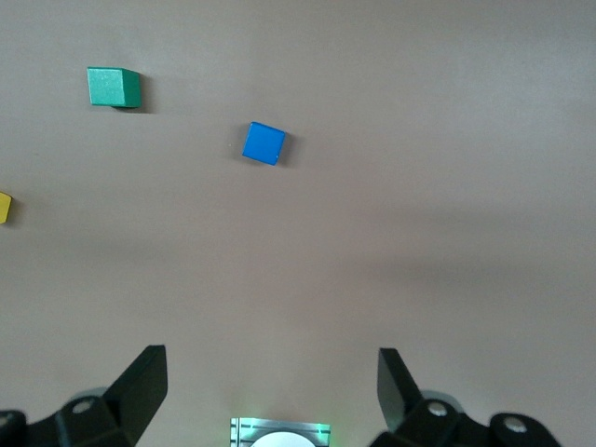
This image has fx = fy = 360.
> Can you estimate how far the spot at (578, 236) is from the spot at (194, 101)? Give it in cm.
Somewhere around 64.7 cm.
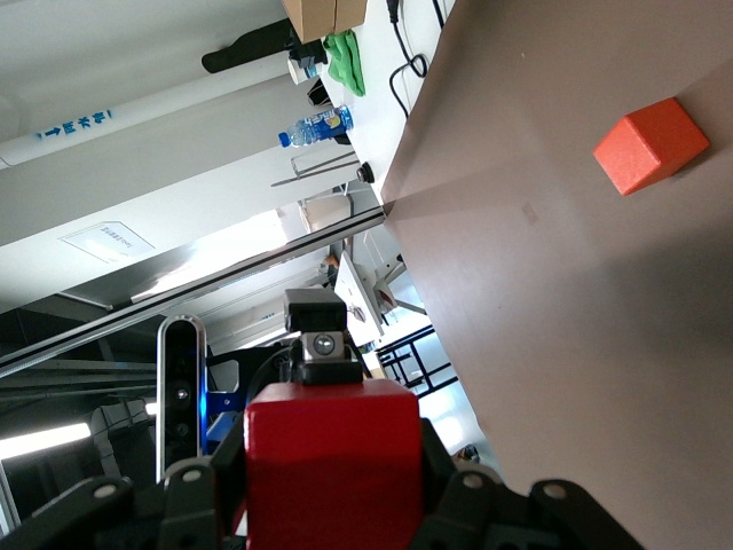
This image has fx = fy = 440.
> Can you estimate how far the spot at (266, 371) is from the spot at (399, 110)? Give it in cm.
Somewhere around 71.0 cm.
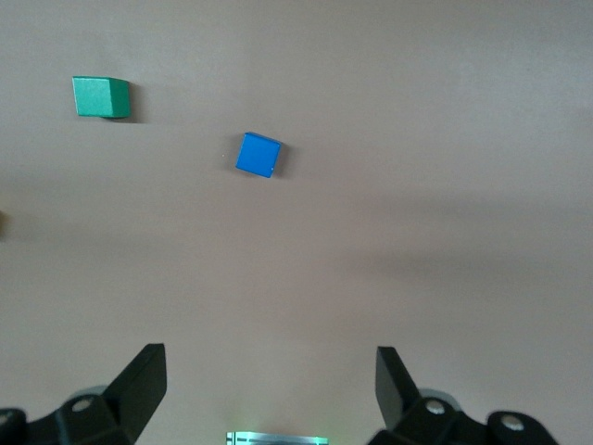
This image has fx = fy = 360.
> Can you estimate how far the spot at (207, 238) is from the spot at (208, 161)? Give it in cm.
Somewhere around 12.1 cm.
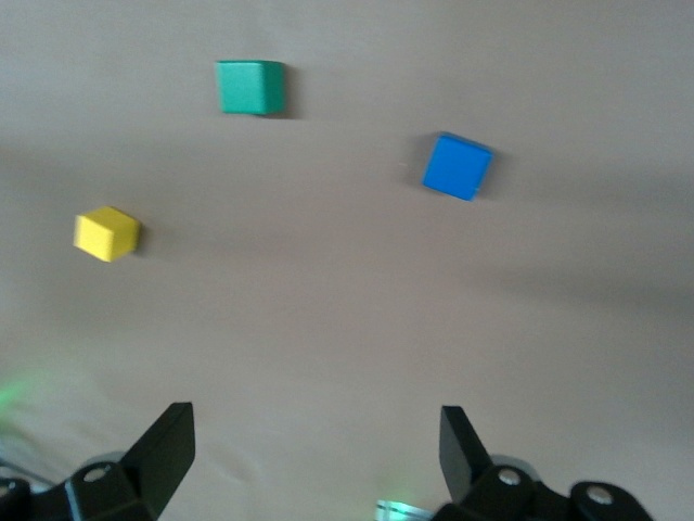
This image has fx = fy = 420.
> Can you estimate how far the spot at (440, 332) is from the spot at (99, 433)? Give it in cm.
Somewhere around 69.6 cm.
